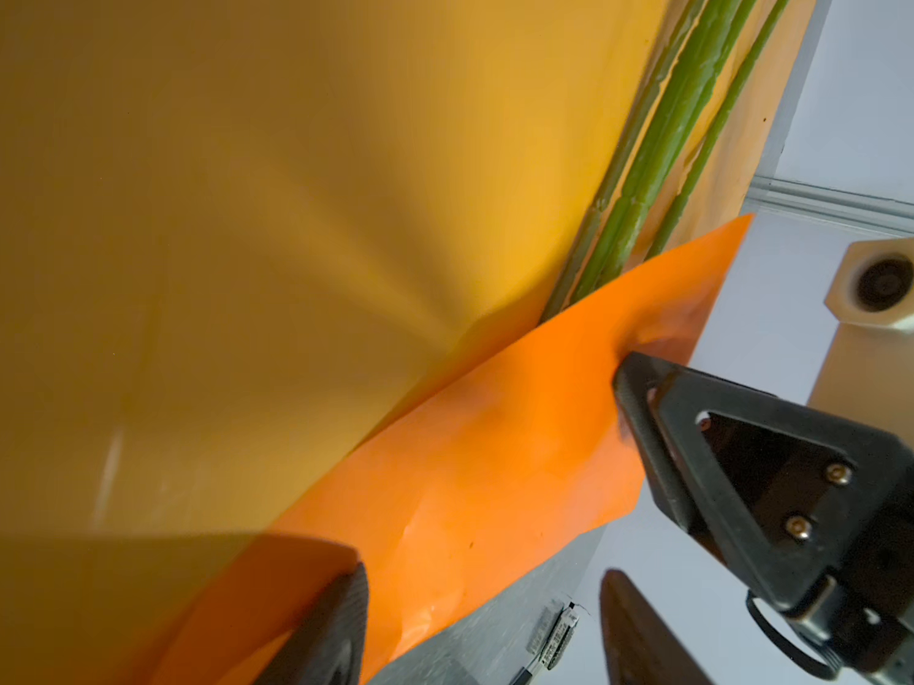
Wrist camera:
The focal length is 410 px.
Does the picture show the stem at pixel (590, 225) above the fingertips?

yes

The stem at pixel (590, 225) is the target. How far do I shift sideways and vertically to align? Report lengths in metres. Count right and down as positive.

0.038, -0.066

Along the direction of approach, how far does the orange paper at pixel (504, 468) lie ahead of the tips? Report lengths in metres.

0.046

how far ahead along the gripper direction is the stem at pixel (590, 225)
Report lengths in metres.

0.069

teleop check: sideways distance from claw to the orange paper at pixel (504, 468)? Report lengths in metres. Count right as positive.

0.012

